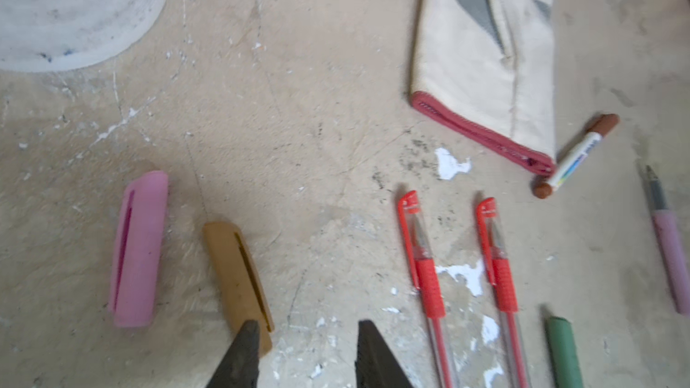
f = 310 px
### So is the pink cap at (139, 248) left of the fingers, or right of them?
left

### how much to nudge the hand left or right for the gold cap at (237, 279)
Give it in inches. No need to be exact. Positive means left.
+1

### What depth would a depth sensor at the camera report for the pink cap at (139, 248), in inches? No need to be exact.
5

